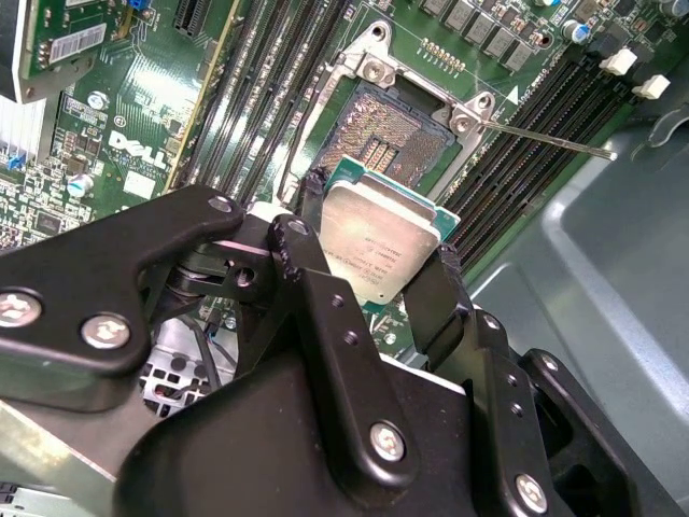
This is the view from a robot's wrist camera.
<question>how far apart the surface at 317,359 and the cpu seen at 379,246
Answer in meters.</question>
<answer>0.078m</answer>
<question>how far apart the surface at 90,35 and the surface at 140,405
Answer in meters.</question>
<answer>0.128m</answer>
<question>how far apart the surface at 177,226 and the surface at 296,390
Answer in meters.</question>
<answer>0.044m</answer>
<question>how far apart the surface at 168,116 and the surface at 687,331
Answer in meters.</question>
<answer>0.219m</answer>
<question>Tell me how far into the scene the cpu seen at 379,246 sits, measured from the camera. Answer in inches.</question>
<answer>5.8in</answer>
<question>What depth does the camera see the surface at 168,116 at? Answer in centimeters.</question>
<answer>19.0cm</answer>
